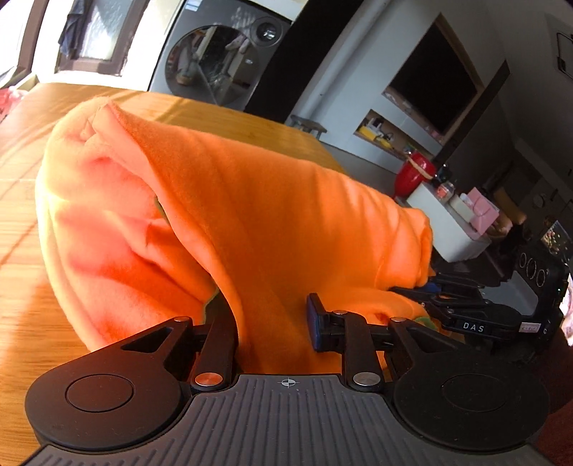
Prompt: depth check: the spot at x=430, y=117 vs the spot at x=193, y=53, which is farther
Response: The spot at x=430, y=117

Prompt: Which one is more in the foreground, the spot at x=470, y=171 or the spot at x=458, y=88?
Response: The spot at x=458, y=88

Prompt: the spot at x=201, y=18 further than 2 meters from cam
Reply YES or NO.
Response: NO

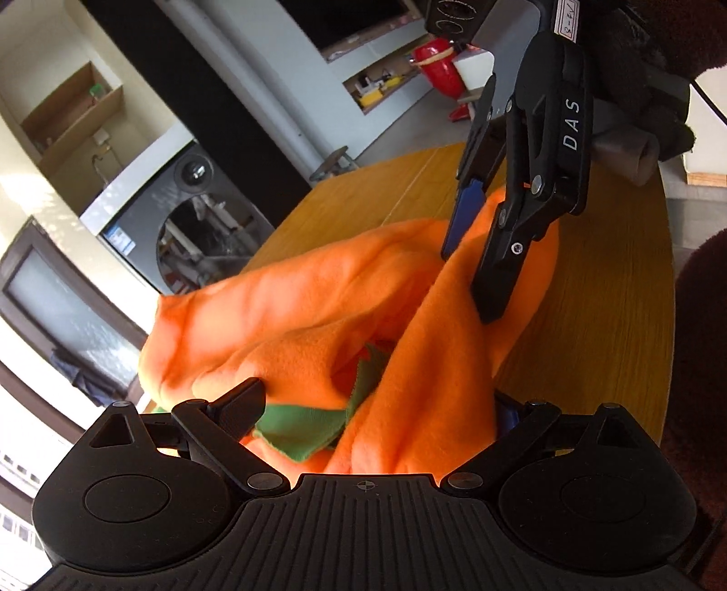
Prompt: depth check: the spot at x=160, y=119 vs the wooden table at x=590, y=318, which is farther
Response: The spot at x=160, y=119

Prompt: Which one is more in the foreground, the spot at x=411, y=11 or the washing machine at x=196, y=218?
Response: The washing machine at x=196, y=218

Prompt: the spot at x=434, y=312 further than 0.06 meters from cam
Reply YES or NO.
Response: YES

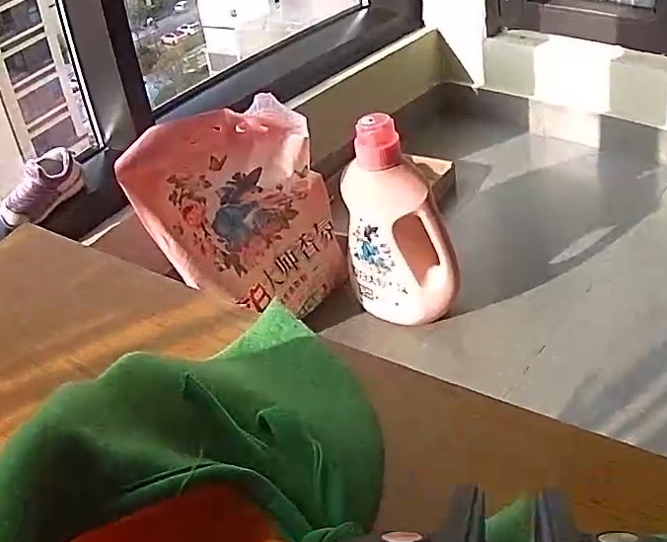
Prompt: depth check: the spot at x=497, y=260 vs the collar at x=200, y=443, which is farther
Response: The spot at x=497, y=260

Prompt: Which one is more in the foreground, the spot at x=327, y=293 or the spot at x=340, y=111?
Response: The spot at x=327, y=293

Prompt: the spot at x=552, y=264 further than 2 meters from cam
Reply YES or NO.
Response: NO

